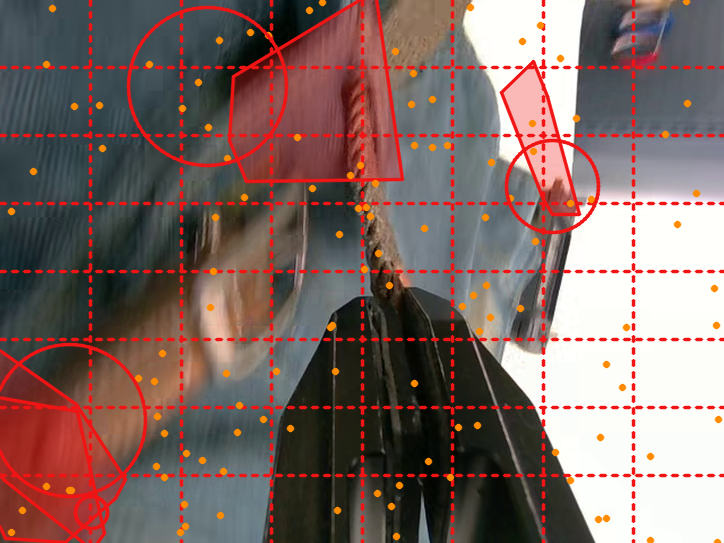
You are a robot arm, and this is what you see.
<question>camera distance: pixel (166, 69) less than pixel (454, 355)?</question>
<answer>No</answer>
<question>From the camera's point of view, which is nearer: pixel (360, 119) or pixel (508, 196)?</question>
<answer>Pixel (360, 119)</answer>
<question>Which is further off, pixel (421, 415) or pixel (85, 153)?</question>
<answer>Pixel (85, 153)</answer>
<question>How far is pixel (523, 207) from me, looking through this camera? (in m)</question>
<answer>0.328 m</answer>
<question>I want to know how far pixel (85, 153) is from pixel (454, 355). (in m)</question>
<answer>0.090 m</answer>
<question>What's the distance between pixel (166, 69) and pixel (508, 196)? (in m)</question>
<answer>0.262 m</answer>
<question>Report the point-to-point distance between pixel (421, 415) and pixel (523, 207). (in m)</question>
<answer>0.295 m</answer>
